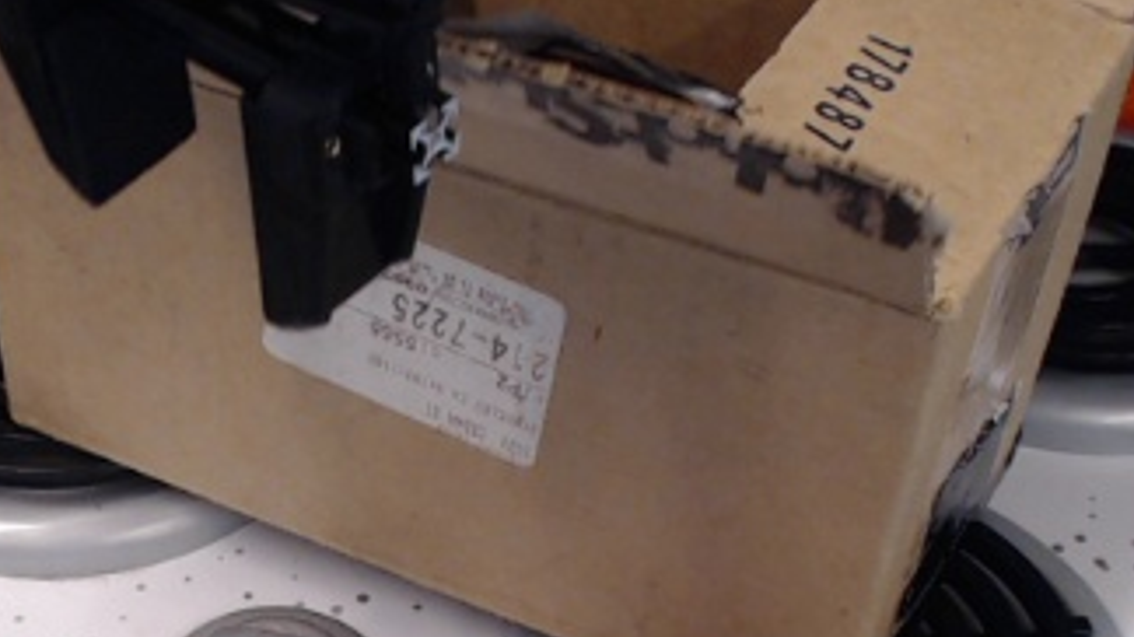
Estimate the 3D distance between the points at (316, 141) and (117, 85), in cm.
7.1
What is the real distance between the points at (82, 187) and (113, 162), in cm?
0.8
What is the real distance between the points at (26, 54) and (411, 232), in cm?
6.9
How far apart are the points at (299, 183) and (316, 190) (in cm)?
0.3
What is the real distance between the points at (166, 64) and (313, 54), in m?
0.072
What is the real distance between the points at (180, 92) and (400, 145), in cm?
8.4
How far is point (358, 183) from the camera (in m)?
0.316
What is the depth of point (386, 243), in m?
0.345
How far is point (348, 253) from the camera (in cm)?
33.9
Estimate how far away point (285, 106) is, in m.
0.301
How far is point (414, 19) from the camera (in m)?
0.285
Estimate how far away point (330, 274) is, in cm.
32.7
